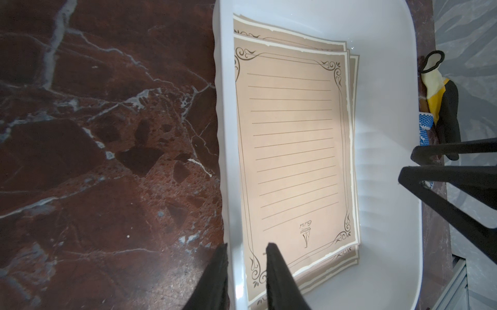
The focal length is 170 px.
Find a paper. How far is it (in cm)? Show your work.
Pixel: (292, 82)
Edge pixels: (291, 47), (302, 274)
Apparent size = sqrt((302 - 291)^2 + (274 - 47)^2) = 227 px
True size ≈ 25.8 cm
Depth = focal length * true size / apparent size = 170 * 25.8 / 227 = 19.3 cm
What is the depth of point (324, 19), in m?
0.21
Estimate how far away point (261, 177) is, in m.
0.19
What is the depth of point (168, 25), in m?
0.15
